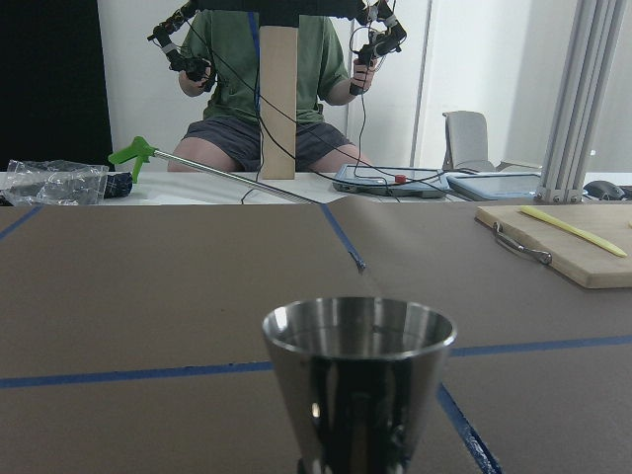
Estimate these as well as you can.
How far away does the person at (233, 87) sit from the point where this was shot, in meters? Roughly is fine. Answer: Approximately 1.59 m
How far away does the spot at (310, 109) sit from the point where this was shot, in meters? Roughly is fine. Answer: Approximately 1.69 m
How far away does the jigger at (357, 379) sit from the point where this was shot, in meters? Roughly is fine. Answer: Approximately 0.15 m
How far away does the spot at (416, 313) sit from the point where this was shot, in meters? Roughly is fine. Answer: Approximately 0.19 m
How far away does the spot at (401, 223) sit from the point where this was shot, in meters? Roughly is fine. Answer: Approximately 0.63 m
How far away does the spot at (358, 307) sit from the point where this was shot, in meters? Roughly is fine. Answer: Approximately 0.20 m
